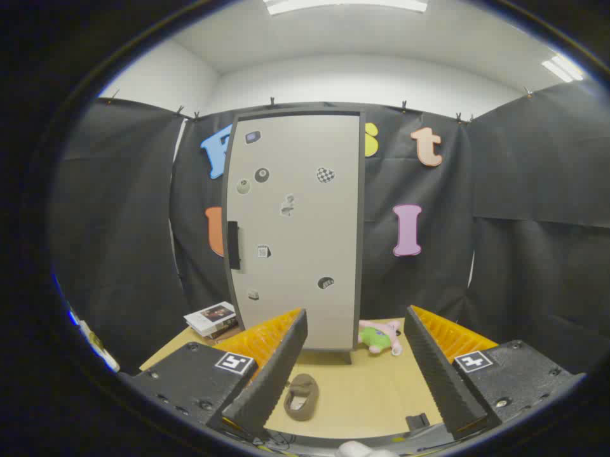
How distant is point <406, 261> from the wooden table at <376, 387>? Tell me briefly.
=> Close to 29.7 inches.
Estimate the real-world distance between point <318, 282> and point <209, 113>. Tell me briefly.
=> 57.4 inches
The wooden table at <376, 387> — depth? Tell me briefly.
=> Around 15.6 inches.
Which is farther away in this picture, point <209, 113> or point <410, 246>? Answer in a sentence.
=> Point <209, 113> is the more distant one.
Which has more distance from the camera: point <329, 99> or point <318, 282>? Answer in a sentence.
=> My answer is point <329, 99>.
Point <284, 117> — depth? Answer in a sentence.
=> The camera is 17.9 inches from point <284, 117>.
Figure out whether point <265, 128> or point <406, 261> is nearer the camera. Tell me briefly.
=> Point <265, 128>, it seems.
